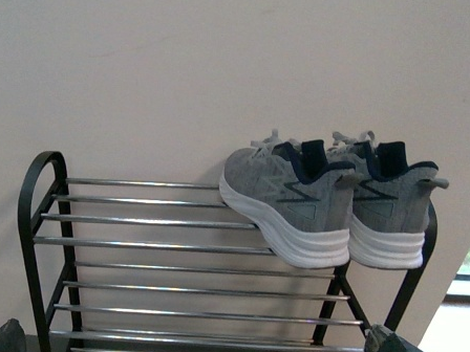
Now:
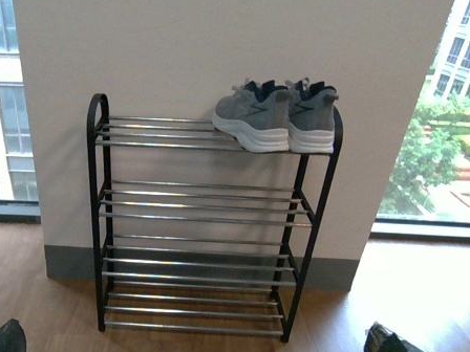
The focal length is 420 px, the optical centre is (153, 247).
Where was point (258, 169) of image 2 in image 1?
hidden
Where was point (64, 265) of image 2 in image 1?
hidden
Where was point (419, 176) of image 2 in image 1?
hidden
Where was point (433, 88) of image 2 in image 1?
hidden
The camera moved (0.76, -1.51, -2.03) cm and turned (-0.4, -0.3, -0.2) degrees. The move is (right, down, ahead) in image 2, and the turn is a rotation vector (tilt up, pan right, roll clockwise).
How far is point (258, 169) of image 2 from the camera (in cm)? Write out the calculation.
Same point in image 1: hidden, so can't triangulate
Depth ~ 102.7 cm
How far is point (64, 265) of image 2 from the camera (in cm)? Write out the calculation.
Same point in image 1: hidden, so can't triangulate
Depth ~ 118.5 cm
